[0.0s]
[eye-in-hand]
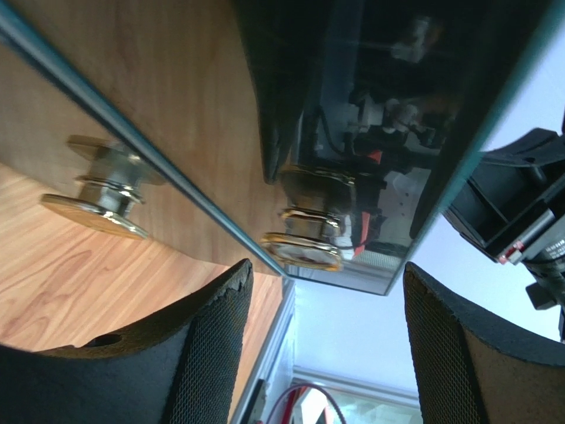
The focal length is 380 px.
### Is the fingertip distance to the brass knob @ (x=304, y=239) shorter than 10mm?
no

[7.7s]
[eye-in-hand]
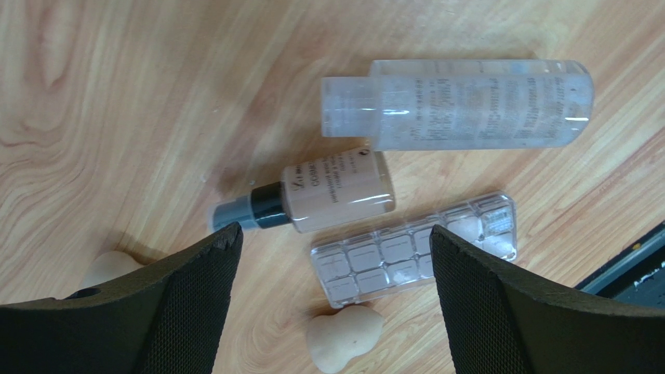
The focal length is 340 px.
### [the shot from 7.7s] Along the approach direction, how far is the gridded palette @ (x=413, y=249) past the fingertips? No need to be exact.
about 27mm

